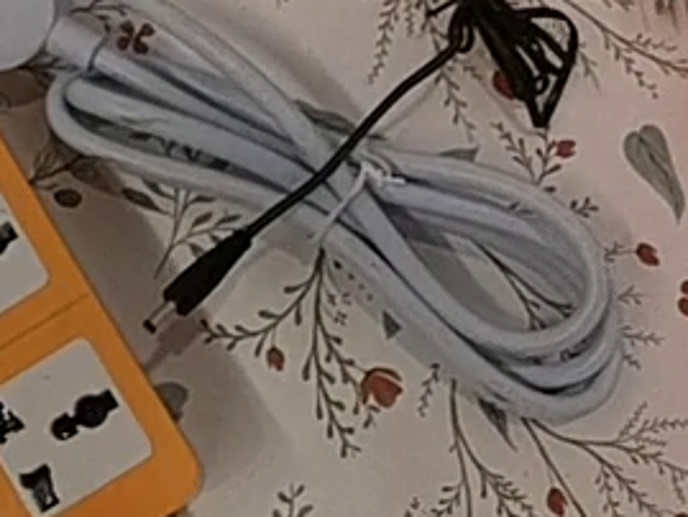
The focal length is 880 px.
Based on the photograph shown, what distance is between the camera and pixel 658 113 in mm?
282

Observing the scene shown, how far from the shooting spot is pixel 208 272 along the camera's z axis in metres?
0.203

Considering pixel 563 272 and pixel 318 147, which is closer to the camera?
pixel 318 147

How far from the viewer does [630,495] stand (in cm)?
24.7

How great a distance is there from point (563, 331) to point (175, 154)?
11.8cm

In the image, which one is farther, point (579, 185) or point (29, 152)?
point (579, 185)

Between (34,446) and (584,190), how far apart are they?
17.9 cm

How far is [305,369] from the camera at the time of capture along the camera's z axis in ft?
0.788

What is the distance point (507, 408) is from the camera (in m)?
0.239

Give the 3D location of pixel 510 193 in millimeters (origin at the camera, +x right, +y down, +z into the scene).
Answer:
(44, -17, 226)

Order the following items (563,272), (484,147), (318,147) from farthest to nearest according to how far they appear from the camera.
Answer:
1. (484,147)
2. (563,272)
3. (318,147)

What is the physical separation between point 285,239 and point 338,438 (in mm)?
58

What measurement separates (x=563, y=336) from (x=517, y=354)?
13mm

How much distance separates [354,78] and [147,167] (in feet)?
0.249

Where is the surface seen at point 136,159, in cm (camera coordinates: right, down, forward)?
(-5.4, -2.6, 22.3)

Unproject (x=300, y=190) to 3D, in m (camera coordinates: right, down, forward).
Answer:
(-0.011, -0.017, 0.218)

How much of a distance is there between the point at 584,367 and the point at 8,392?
153 millimetres

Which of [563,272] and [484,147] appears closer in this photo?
[563,272]

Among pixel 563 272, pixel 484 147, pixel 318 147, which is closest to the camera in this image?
pixel 318 147

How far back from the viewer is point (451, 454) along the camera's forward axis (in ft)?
0.791

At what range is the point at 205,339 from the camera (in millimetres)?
238

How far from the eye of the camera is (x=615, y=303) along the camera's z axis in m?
0.236

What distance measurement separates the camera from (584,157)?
0.893ft
